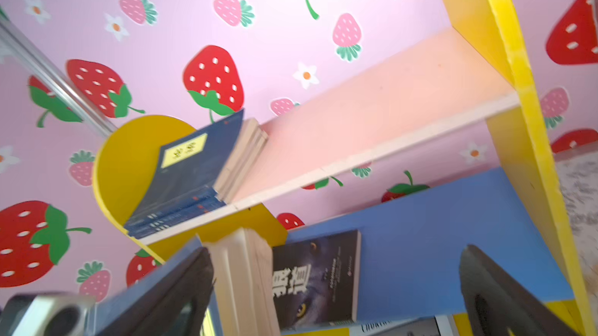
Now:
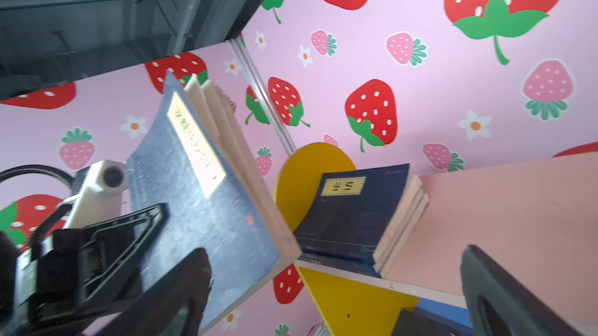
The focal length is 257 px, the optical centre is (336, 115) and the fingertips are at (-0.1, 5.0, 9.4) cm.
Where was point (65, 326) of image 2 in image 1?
out of view
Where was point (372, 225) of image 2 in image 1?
[213, 167]
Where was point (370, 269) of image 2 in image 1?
[214, 201]
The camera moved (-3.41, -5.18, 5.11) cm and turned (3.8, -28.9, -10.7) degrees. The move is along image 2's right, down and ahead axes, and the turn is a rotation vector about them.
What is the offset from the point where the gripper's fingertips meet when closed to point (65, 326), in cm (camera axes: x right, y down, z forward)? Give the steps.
Match in image 1: out of view, so can't triangulate
Depth by eye ≈ 20.4 cm
Right of the camera ≈ -21.6 cm
Down from the camera ≈ 15.7 cm
From the fingertips = (right, down, depth) - fingertips = (-21.6, 15.7, 20.4) - (-0.1, 5.0, 9.4) = (-21.5, 10.7, 11.0) cm
Is that point where the fingertips would close? no
